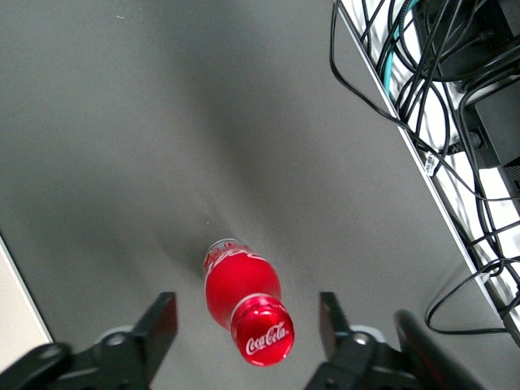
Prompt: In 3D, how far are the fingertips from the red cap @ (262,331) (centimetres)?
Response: about 2.3 cm

